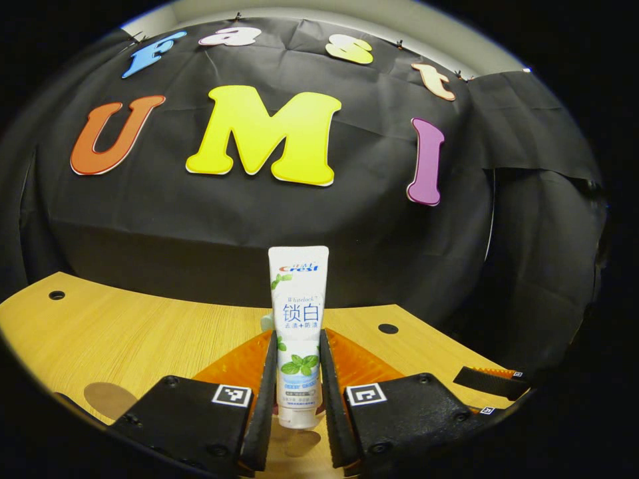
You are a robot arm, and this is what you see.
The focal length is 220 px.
**Question:** What is the depth value of pixel x=411, y=299? Tell me briefly.
**Answer:** In camera coordinates, pixel x=411, y=299 has a depth of 54.7 centimeters.

**Question:** Estimate the distance between the camera and pixel x=418, y=181. Use a full sentence.
**Answer:** From where the picture was taken, pixel x=418, y=181 is about 53.0 centimeters away.

**Question:** i need the depth for pixel x=235, y=342
Use a full sentence.
**Answer:** In this image, the depth of pixel x=235, y=342 is roughly 30.6 centimeters.

**Question:** pixel x=184, y=250 vs pixel x=442, y=241, which is further away
Use a full sentence.
**Answer:** Of pixel x=184, y=250 and pixel x=442, y=241, the one sitting further away is pixel x=442, y=241.

**Question:** Which one is more distant from the lens: pixel x=418, y=142 or pixel x=210, y=286? Use a full sentence.
**Answer:** Comparing pixel x=210, y=286 and pixel x=418, y=142, the more distant object is pixel x=418, y=142.

**Question:** Say how far pixel x=418, y=142 is from pixel x=442, y=241. Tell me briefly.
**Answer:** Between pixel x=418, y=142 and pixel x=442, y=241, the distance is 33.9 centimeters.

